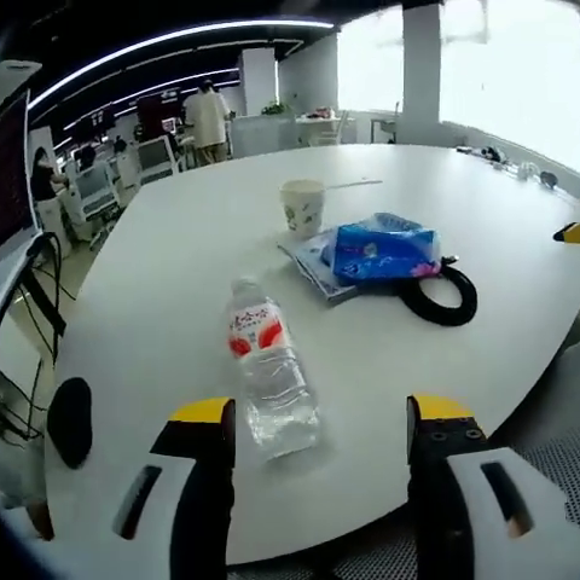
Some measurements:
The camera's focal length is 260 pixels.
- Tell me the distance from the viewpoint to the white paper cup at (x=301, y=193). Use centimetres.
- 34.5 cm.
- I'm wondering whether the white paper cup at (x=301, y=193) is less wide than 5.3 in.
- Yes.
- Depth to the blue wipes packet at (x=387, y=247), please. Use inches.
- 12.5 in.
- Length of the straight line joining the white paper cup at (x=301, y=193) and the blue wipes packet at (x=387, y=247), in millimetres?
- 141 mm.
